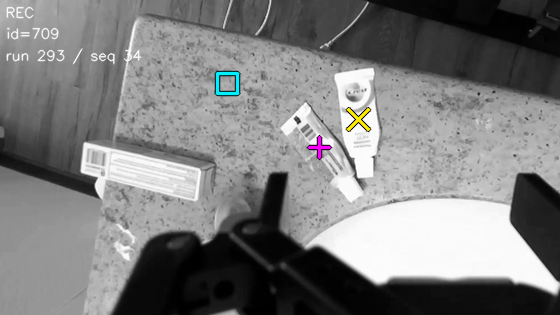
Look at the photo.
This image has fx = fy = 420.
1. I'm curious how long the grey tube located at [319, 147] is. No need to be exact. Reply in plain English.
Based on the photo, the length of the grey tube located at [319, 147] is estimated at 4 in.
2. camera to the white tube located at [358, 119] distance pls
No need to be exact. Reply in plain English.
The white tube located at [358, 119] has a depth from the camera of 15 in.
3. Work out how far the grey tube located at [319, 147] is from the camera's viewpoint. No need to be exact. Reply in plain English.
Measured from the camera, the grey tube located at [319, 147] is 16 in away.
